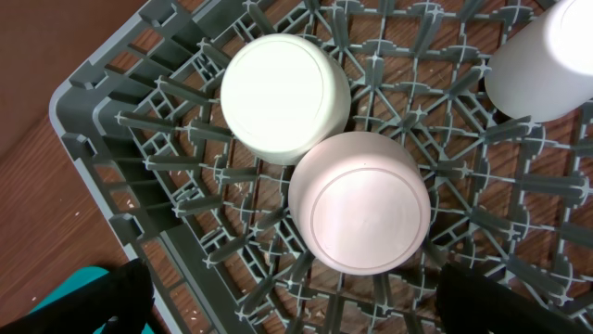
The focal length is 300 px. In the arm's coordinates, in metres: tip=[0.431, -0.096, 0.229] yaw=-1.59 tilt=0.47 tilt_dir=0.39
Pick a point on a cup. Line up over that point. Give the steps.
Cup: at (359, 202)
Where the gripper would land: (329, 213)
Error right in the picture ≈ 0.021 m
Error up in the picture ≈ 0.008 m
Picture right, in the arm's axes = (cos(yaw), sin(yaw)) = (cos(-1.59), sin(-1.59)) = (-0.019, -1.000)
Picture up, in the arm's axes = (-sin(yaw), cos(yaw)) = (1.000, -0.019)
Move = error right × picture right + error up × picture up = 0.021 × (-0.019, -1.000) + 0.008 × (1.000, -0.019) = (0.008, -0.021) m
Goal = tip + move = (0.431, -0.096) + (0.008, -0.021) = (0.439, -0.117) m
Length of the move = √(0.008² + (-0.021)²) = 0.022 m
Lined up before moving (within 0.02 m)? 0.022 ≥ 0.02, so no
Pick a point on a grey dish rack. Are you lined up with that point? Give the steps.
Grey dish rack: at (139, 122)
Where the gripper would land: (329, 213)
Error right in the picture ≈ -0.191 m
Error up in the picture ≈ 0.077 m
Picture right, in the arm's axes = (cos(yaw), sin(yaw)) = (cos(-1.59), sin(-1.59)) = (-0.019, -1.000)
Picture up, in the arm's axes = (-sin(yaw), cos(yaw)) = (1.000, -0.019)
Move = error right × picture right + error up × picture up = -0.191 × (-0.019, -1.000) + 0.077 × (1.000, -0.019) = (0.081, 0.190) m
Goal = tip + move = (0.431, -0.096) + (0.081, 0.190) = (0.512, 0.094) m
Length of the move = √(0.081² + 0.190²) = 0.207 m
Lined up (within 0.02 m)? 0.207 ≥ 0.02, so no
